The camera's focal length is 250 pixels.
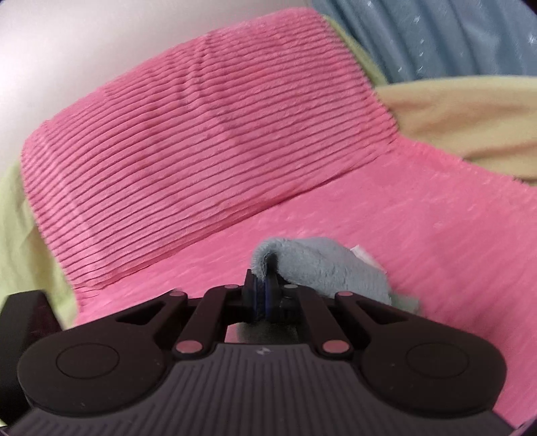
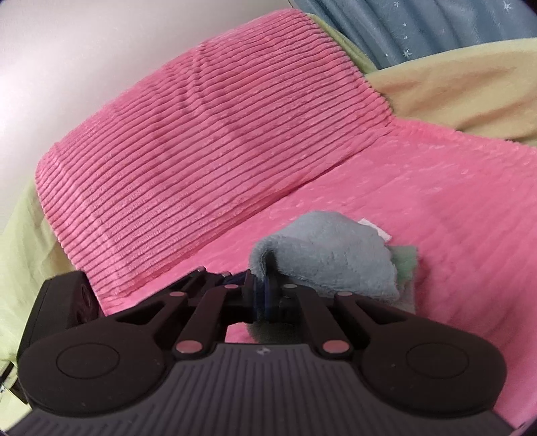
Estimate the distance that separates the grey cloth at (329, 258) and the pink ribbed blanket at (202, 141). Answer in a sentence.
In the real scene, the grey cloth at (329, 258) and the pink ribbed blanket at (202, 141) are separated by 42.5 cm, point to point.
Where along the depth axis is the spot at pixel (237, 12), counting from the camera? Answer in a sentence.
The camera sees the spot at pixel (237, 12) at a depth of 61.1 cm.
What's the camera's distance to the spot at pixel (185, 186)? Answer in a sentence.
The camera's distance to the spot at pixel (185, 186) comes out to 47.8 cm.
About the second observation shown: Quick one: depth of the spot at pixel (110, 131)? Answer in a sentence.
The distance from the camera to the spot at pixel (110, 131) is 43.9 cm.
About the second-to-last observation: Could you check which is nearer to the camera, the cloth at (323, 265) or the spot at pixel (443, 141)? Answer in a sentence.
Of the cloth at (323, 265) and the spot at pixel (443, 141), nearest the camera position is the cloth at (323, 265).
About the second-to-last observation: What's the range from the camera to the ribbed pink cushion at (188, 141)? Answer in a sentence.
The ribbed pink cushion at (188, 141) has a depth from the camera of 43.6 cm.
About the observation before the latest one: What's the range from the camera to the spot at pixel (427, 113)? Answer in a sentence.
The spot at pixel (427, 113) is at a depth of 40.5 cm.
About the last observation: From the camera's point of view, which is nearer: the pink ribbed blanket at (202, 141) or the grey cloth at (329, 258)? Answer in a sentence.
Comparing the pink ribbed blanket at (202, 141) with the grey cloth at (329, 258), the nearer to the camera is the grey cloth.
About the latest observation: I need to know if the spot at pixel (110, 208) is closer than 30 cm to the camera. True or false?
false
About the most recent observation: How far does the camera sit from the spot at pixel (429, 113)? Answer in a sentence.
The photo places the spot at pixel (429, 113) at a depth of 42.6 cm.
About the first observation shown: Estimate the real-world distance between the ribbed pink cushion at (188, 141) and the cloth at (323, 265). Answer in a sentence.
The direct distance between the ribbed pink cushion at (188, 141) and the cloth at (323, 265) works out to 39.7 cm.
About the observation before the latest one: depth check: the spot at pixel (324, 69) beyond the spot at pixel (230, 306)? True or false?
true
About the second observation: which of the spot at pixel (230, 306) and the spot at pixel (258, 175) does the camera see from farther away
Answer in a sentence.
As for the spot at pixel (230, 306) and the spot at pixel (258, 175), the farther away is the spot at pixel (258, 175).
